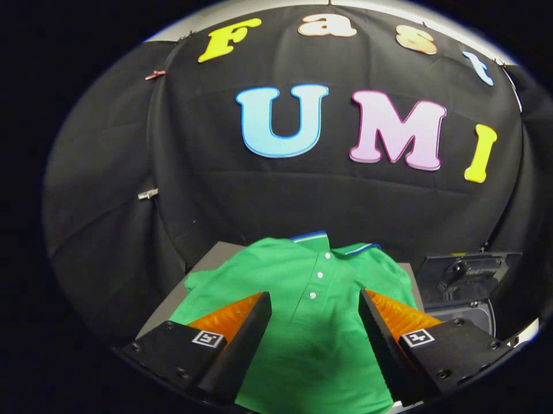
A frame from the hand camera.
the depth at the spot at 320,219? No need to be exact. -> 30 inches
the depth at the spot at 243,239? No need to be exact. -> 36 inches
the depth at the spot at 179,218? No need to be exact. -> 37 inches
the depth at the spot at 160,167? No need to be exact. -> 32 inches
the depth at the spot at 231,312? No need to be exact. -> 4 inches
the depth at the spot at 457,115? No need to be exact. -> 15 inches
